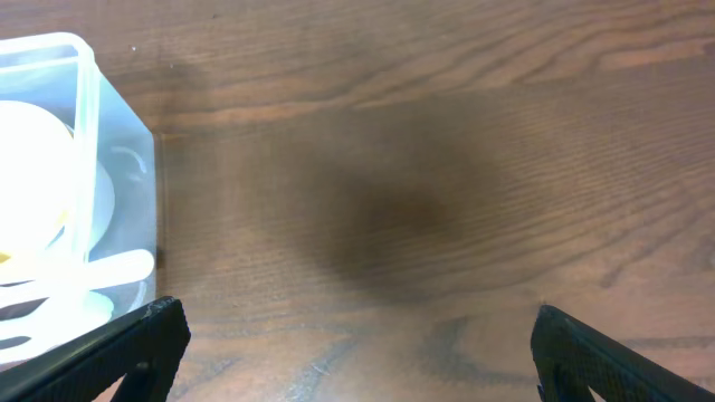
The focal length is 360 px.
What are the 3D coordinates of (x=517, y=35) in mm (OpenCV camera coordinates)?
(153, -154, 336)

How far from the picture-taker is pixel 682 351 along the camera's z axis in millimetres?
237

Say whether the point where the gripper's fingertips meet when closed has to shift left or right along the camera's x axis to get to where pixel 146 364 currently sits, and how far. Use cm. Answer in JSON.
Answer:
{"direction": "left", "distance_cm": 4.6}

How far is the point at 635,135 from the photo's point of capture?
29.5 centimetres

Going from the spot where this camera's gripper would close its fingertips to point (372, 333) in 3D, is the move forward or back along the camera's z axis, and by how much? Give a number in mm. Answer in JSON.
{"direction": "forward", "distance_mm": 150}

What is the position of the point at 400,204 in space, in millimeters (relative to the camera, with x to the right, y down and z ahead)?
(35, 4, 277)

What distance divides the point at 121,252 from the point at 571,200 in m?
0.342

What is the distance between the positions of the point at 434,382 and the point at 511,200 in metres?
0.143

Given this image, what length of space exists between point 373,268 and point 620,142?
228mm

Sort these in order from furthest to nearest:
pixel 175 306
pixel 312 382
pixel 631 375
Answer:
1. pixel 312 382
2. pixel 175 306
3. pixel 631 375

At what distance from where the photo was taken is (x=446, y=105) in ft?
1.015

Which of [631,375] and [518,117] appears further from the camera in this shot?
[518,117]

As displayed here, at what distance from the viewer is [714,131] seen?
296mm

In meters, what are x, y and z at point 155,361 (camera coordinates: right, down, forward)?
(-0.046, 0.037, 0.083)

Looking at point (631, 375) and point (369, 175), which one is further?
point (369, 175)

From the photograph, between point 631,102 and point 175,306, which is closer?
point 175,306

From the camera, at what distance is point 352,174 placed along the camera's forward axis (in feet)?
0.944

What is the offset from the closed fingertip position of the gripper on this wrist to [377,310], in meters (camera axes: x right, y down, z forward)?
(0.016, 0.042, 0.156)

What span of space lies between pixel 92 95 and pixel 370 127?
19.1 centimetres

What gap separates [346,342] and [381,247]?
0.070 metres

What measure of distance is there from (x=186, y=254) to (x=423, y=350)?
18.3 centimetres

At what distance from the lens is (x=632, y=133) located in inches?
11.66

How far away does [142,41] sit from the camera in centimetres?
34.1

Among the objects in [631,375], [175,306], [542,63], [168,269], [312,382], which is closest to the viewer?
[631,375]

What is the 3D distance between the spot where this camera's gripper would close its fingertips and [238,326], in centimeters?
18.0

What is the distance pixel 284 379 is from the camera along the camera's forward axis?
0.236m

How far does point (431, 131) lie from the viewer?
300 millimetres
